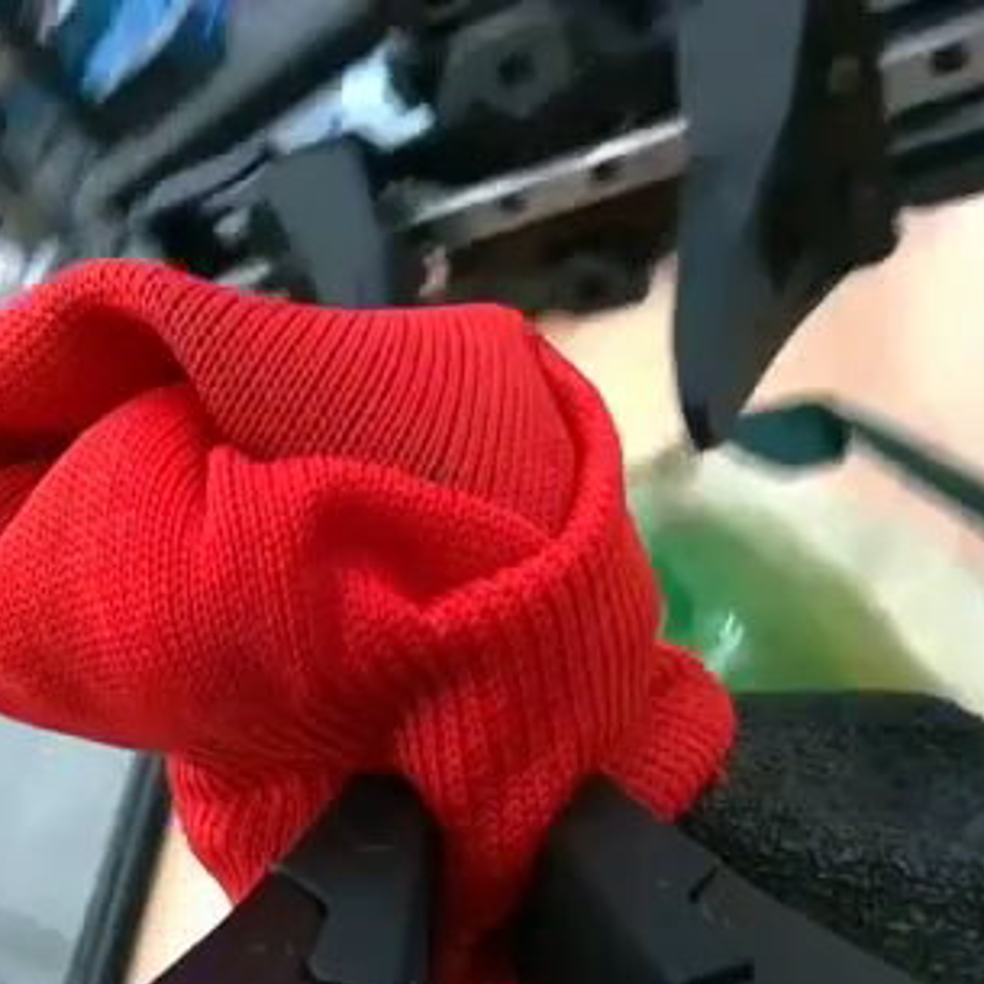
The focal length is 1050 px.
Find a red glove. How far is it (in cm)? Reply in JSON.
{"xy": [224, 517], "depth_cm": 8.5}
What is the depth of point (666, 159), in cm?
20.2
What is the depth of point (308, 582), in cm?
8.4
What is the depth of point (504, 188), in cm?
21.3
